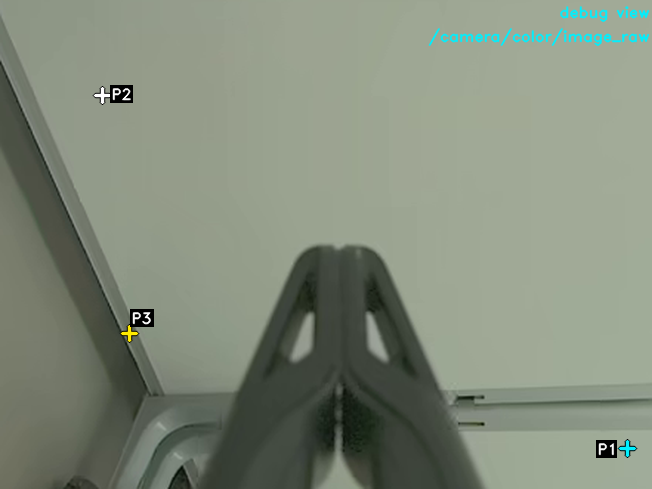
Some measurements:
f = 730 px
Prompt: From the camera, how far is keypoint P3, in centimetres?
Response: I'd say 90.2 cm.

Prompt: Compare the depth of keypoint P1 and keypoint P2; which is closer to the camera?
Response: Keypoint P2.

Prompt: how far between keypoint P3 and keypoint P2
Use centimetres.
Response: About 32.7 cm apart.

